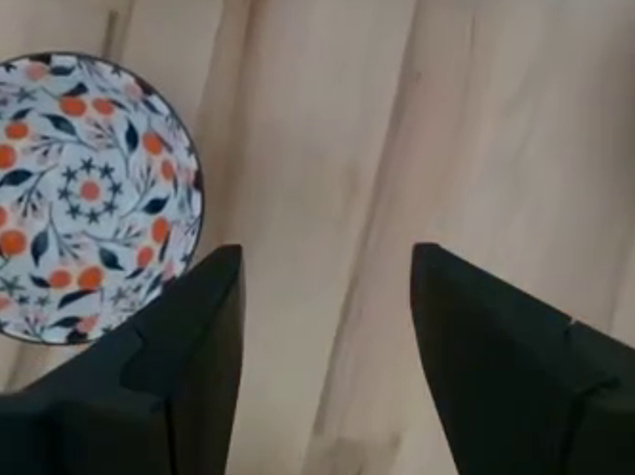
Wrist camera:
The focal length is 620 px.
Input: How far is the white floral-patterned mini bowl at 56,189 from my fingertips? Answer in a sentence.
Output: The Euclidean distance from the gripper fingertips to the white floral-patterned mini bowl at 56,189 is 22.3 cm.
